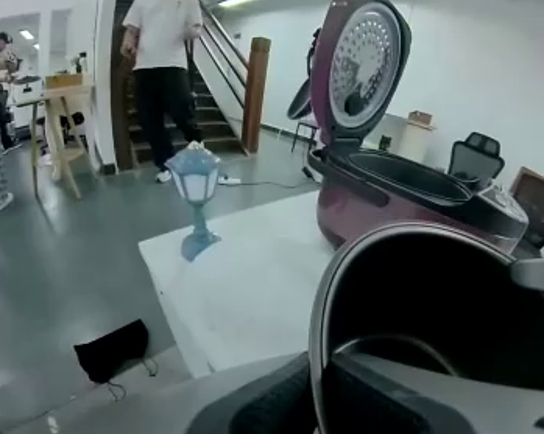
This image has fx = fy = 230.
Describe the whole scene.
A gripper holds a dark metal pot in front of a white table, where an open maroon and black rice cooker stands near a small pale blue lantern-style lamp. Behind the table, a person in a white shirt and black trousers stands near a staircase in a room with a grey floor. A black bag with cords lies at the lower left, and a wooden table and an office chair are in the background.
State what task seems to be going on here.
Handling a rice cooker's inner pot
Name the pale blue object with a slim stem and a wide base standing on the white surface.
A small lantern-style lamp
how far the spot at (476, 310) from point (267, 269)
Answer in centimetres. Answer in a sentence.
They're about 30.6 cm apart.
